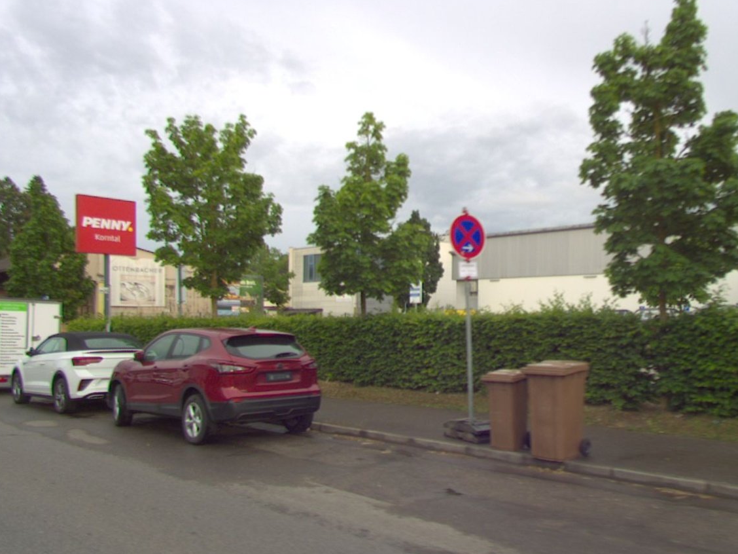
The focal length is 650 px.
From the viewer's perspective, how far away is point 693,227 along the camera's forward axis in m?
8.92

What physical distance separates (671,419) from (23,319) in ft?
51.6

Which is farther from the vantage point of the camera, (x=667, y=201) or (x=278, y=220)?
(x=278, y=220)

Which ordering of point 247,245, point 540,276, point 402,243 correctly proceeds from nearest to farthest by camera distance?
point 402,243, point 247,245, point 540,276

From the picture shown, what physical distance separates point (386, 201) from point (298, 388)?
5.80 m

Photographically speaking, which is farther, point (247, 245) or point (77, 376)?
point (247, 245)

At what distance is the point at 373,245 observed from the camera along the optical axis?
14420mm

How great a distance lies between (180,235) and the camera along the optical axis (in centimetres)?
2023

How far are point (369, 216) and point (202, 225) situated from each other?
24.6 ft

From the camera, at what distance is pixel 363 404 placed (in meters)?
12.2

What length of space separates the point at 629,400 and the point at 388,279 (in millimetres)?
6306

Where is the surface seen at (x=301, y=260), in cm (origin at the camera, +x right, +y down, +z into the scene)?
(-746, -177, 7645)

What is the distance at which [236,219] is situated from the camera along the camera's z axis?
20.3m

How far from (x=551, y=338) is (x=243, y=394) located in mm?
4889

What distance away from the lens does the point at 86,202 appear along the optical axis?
25.1 m

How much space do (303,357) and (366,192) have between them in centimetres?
577

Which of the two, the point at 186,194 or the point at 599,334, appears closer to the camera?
the point at 599,334

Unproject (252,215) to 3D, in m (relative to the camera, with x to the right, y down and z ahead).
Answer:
(-3.09, -1.60, 18.35)

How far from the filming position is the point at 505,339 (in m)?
11.1

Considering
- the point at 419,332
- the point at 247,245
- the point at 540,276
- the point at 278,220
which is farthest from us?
the point at 540,276

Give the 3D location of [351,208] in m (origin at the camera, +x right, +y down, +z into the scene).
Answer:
(-0.34, -1.37, 13.82)

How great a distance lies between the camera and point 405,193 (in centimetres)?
1491

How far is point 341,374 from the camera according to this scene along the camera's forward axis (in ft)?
44.7
